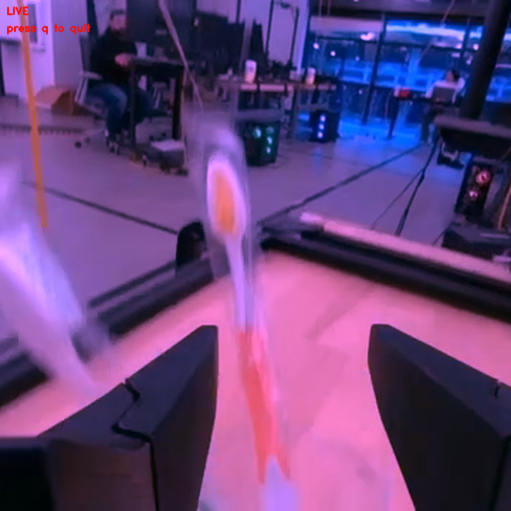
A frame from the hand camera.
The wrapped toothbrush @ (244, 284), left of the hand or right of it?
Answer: Left.
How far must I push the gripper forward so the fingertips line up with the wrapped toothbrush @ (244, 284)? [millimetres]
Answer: 66 millimeters.
